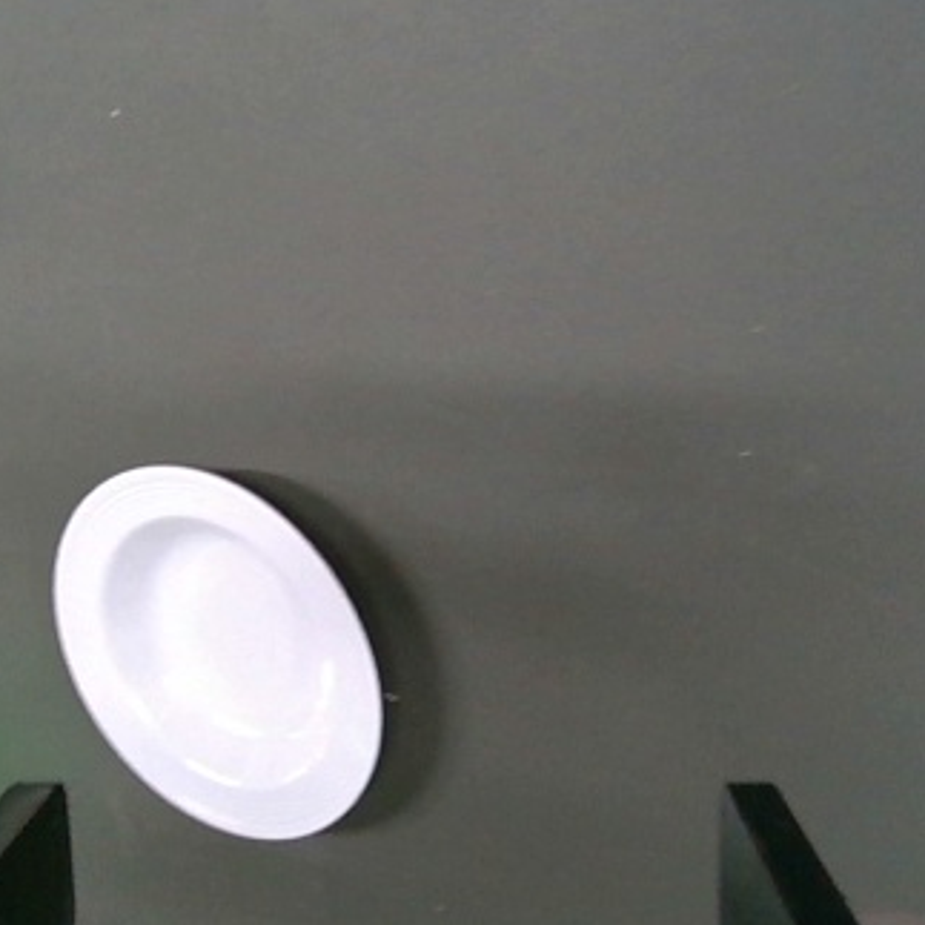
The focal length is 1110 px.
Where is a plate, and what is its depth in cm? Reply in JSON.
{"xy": [219, 654], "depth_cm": 62.4}
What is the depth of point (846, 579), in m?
0.453
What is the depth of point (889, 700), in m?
0.458
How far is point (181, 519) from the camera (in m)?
0.583
